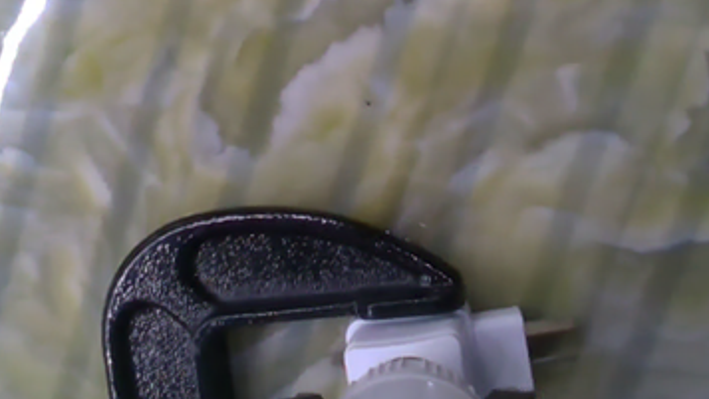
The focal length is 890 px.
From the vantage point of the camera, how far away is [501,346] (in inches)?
11.86

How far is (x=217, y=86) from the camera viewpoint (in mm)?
332

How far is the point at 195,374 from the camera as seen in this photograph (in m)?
0.333

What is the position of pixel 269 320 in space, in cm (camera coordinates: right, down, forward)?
(-3.0, 4.3, 32.2)

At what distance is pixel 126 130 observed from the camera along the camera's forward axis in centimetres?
34.2

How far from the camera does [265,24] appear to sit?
32.5 cm

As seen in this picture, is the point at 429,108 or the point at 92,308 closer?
the point at 429,108

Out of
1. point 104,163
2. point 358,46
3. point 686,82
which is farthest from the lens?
point 104,163

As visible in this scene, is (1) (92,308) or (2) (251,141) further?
(1) (92,308)

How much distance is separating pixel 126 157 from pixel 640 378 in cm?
20.5

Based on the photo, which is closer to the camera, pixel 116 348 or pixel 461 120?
pixel 461 120

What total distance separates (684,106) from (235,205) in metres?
0.165

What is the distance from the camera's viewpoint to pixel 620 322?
1.039 ft

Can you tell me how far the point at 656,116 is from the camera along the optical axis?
0.992 ft

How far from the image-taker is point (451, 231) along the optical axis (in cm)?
32.4

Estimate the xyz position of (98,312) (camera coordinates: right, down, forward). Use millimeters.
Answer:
(-98, 43, 356)

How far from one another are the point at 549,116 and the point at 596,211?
3.8cm

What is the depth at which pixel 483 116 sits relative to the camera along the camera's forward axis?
31.5cm

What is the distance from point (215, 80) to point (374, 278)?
0.094 meters

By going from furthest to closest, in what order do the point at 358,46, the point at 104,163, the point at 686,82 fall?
the point at 104,163 → the point at 358,46 → the point at 686,82

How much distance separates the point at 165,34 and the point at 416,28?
0.092 meters

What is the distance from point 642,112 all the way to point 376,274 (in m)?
0.108

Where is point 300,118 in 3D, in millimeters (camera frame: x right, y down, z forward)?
(-20, -30, 328)
